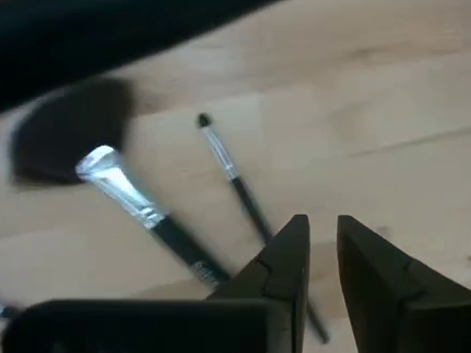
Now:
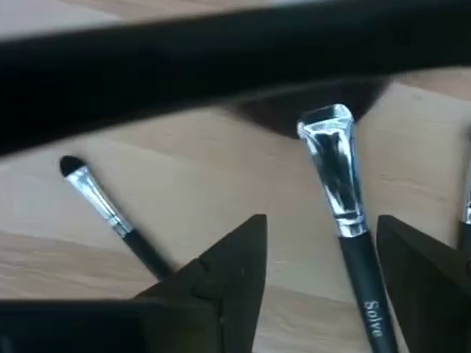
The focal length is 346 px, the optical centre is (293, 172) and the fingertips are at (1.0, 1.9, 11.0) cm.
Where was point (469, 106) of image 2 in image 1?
[191, 109]
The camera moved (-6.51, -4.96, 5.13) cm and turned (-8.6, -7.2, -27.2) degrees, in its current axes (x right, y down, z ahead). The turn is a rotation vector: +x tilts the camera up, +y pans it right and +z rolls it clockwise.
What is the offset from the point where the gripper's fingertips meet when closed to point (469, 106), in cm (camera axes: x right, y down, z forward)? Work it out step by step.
Same point in image 1: (191, 109)
Lens distortion: small
With the camera's turn undone = (191, 109) rotated by (8.6, 7.2, 27.2) degrees = (285, 26)
Shift in x = 285 − 469 = -184 px
Pixels from centre = 285 − 293 = -8 px
Depth = (focal length × move right − pixels from centre × move ahead) / shift = (346 × (-6.51) − (-8) × 5.13) / (-184) = (-2252.46 − (-41.04)) / (-184) = -2211.42 / (-184) = 12.0 cm
Right of the camera = (x − centre x) × depth / focal length = (469 − 293) × 12.0 / 346 = 6.1 cm
Down from the camera = (y − centre y) × depth / focal length = (106 − 172) × 12.0 / 346 = -2.3 cm
Offset = (right, down, depth) − fingertips = (6.1, -2.3, 12.0) − (1.0, 1.9, 11.0) = (5.1, -4.2, 1.0) cm
Between the fingers? no
